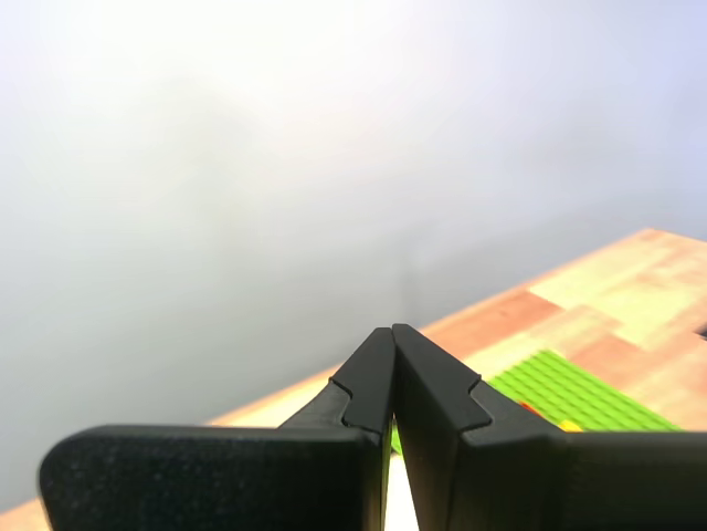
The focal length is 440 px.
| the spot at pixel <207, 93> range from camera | 88.6 centimetres |
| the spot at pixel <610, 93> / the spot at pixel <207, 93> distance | 127.9 centimetres |
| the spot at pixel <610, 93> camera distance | 141.1 centimetres |
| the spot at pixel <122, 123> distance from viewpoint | 83.4 centimetres |
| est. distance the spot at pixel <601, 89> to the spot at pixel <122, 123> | 140.2 centimetres |
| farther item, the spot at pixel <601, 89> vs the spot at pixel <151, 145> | the spot at pixel <601, 89> |
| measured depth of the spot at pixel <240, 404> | 115.7 centimetres |
